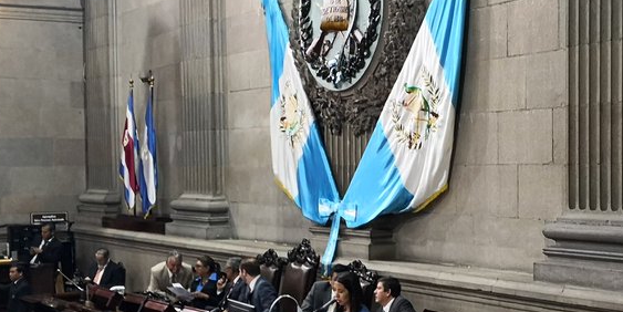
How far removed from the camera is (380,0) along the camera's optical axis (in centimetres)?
999

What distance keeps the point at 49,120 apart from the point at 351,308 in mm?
10298

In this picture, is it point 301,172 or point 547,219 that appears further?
point 301,172

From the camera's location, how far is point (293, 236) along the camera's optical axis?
11661mm

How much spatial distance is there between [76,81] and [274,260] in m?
7.23

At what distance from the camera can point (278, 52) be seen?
1166cm

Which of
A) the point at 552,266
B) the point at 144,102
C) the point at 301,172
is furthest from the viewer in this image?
the point at 144,102

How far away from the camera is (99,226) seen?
1595 cm

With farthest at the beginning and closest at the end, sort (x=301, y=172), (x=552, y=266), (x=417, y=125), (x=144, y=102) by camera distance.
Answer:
(x=144, y=102) → (x=301, y=172) → (x=417, y=125) → (x=552, y=266)

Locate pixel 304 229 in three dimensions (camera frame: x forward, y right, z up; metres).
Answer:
(11.43, -0.07, -0.78)

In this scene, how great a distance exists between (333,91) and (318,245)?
155 centimetres

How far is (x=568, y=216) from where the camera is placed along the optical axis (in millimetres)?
7664

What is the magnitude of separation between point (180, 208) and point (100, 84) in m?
3.61

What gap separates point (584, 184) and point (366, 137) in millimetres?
3147

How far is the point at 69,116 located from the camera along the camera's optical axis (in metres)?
16.8

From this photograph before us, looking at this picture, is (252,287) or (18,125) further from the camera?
(18,125)

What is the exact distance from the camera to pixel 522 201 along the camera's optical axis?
842 cm

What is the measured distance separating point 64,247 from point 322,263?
250 inches

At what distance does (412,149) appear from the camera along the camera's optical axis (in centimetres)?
951

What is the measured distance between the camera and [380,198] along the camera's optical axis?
9901 mm

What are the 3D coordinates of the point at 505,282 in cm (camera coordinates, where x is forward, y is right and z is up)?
(797, 145, -95)

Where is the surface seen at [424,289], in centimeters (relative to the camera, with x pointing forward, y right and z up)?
(894, 94, -111)

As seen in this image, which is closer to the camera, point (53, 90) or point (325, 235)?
point (325, 235)
